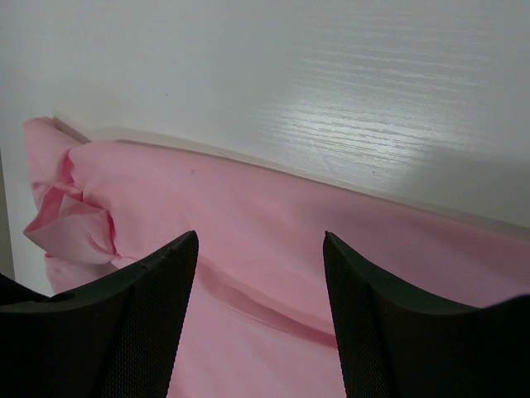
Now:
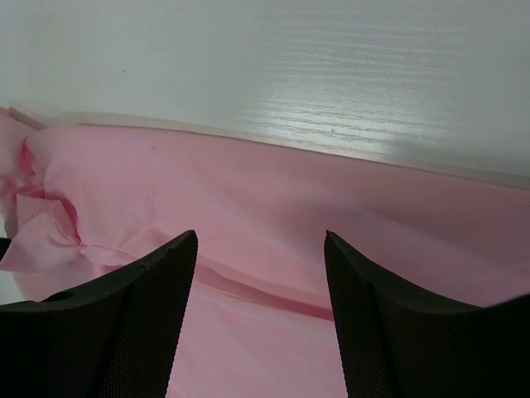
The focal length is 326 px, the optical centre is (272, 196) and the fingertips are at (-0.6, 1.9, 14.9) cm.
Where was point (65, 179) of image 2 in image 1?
[104, 193]
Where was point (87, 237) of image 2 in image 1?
[122, 248]
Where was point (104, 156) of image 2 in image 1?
[144, 174]
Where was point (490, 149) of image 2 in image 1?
out of view
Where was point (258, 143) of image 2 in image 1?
[295, 177]
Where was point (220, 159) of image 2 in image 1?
[257, 189]
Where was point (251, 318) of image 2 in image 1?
[278, 344]
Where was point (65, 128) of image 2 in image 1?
[106, 144]
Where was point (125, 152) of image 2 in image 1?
[164, 173]
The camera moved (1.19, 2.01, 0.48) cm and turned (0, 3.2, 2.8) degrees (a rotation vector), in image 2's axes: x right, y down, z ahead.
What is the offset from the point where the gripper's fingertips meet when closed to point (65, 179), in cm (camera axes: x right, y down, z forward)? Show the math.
Same point in image 1: (104, 193)
Lens distortion: small
Without the rotation = (104, 193) rotated by (0, -3.2, -2.8) degrees = (80, 202)
Shift in y = 202 − 179 = 23 px
Pixels from centre = 202 − 196 = 6 px
Depth = (focal length × move down − pixels from centre × move ahead) / shift = (326 × 2.01 − 6 × 0.48) / 23 = (655.26 − 2.88) / 23 = 652.38 / 23 = 28.4 cm
Right of the camera ≈ -18.3 cm
Down from the camera ≈ -1.5 cm
From the fingertips = (right, down, depth) − fingertips = (-18.3, -1.5, 28.4) − (-0.6, 1.9, 14.9) = (-17.7, -3.4, 13.5) cm
If I closed now, would that point be between the fingertips? no
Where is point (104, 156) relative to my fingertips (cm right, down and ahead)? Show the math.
Same point in image 1: (144, 174)
Lens distortion: small
Without the rotation = (144, 174) rotated by (0, -3.2, -2.8) degrees = (122, 180)
Shift in y = 180 − 156 = 24 px
Pixels from centre = 180 − 196 = -16 px
Depth = (focal length × move down − pixels from centre × move ahead) / shift = (326 × 2.01 − (-16) × 0.48) / 24 = (655.26 − (-7.68)) / 24 = 662.94 / 24 = 27.6 cm
Right of the camera = (x − centre x) × depth / focal length = (104 − 272) × 27.6 / 326 = -14.2 cm
Down from the camera = (y − centre y) × depth / focal length = (156 − 196) × 27.6 / 326 = -3.4 cm
From the fingertips = (right, down, depth) − fingertips = (-14.2, -3.4, 27.6) − (-0.6, 1.9, 14.9) = (-13.6, -5.3, 12.7) cm
If I closed now, would that point be between the fingertips? no
